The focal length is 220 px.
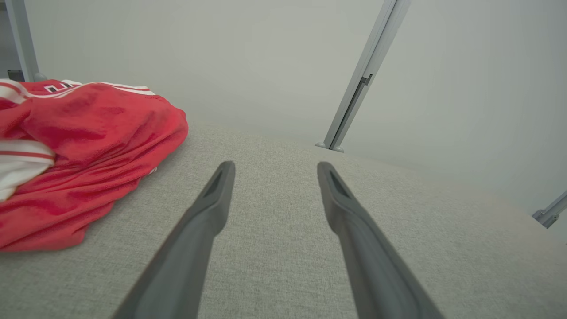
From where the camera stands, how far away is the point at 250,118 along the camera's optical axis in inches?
28.76

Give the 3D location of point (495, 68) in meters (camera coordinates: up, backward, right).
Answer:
(0.256, -0.635, 0.648)

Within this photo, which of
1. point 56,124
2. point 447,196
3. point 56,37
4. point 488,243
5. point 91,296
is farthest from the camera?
point 56,37

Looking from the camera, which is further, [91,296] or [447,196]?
[447,196]

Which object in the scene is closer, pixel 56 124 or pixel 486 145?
pixel 56 124

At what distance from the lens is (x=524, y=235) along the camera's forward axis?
0.387 m

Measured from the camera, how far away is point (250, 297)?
17.9cm

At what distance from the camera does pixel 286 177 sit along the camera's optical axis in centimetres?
32.8

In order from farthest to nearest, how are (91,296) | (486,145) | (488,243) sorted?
(486,145) → (488,243) → (91,296)

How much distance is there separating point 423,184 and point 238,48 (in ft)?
1.919

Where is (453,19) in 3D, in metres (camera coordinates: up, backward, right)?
(0.366, -0.574, 0.468)

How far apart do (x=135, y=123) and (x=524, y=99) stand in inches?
42.04

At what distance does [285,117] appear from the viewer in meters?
0.728

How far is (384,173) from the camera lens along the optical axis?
43.5cm

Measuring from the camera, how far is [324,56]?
0.631 m

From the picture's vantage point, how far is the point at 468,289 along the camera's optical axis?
0.789ft

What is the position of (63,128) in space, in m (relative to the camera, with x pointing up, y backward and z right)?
(0.020, -0.178, -0.190)

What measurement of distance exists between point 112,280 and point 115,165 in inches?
4.19

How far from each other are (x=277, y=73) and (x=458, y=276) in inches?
23.90

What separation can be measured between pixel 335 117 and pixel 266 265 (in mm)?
604

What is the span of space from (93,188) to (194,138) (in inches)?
6.91

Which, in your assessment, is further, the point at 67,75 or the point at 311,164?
the point at 67,75

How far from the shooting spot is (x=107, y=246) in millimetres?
180
